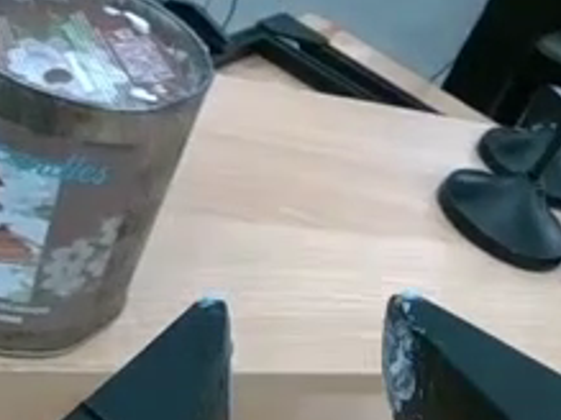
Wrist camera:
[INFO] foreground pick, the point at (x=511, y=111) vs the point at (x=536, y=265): the point at (x=536, y=265)
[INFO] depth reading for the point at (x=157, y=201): 23.3cm
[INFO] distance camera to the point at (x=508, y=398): 7.7cm
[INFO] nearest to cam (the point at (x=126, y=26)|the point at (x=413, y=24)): the point at (x=126, y=26)
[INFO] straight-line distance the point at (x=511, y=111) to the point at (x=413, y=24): 282.1cm
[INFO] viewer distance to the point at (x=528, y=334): 35.6cm
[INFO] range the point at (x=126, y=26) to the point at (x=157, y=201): 5.4cm
